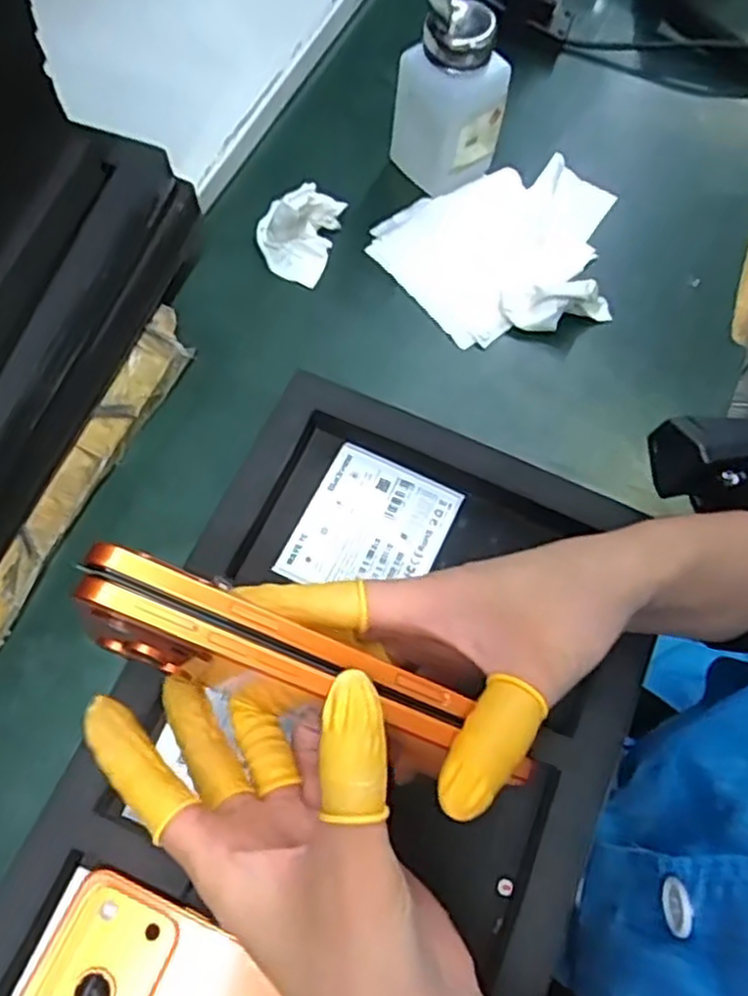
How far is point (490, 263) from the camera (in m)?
0.442
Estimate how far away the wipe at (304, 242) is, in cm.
45.0
